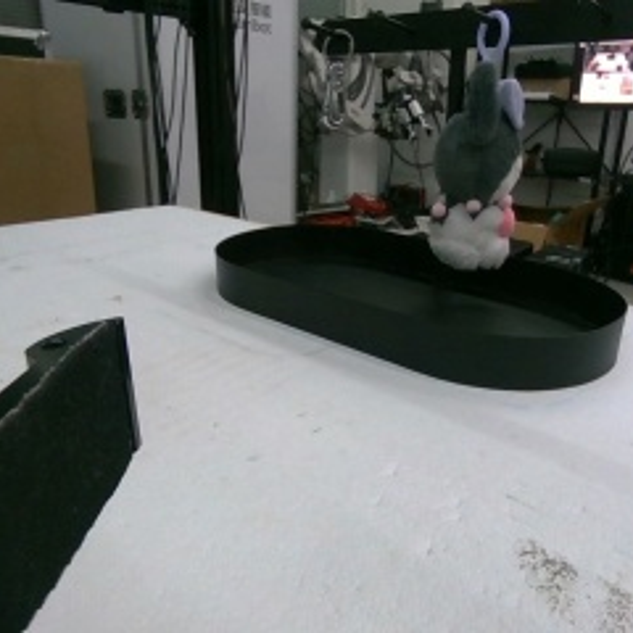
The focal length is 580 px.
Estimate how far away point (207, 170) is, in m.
1.409
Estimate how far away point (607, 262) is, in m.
2.557
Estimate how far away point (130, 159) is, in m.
2.187
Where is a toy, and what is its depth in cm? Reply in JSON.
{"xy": [478, 149], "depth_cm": 34.8}
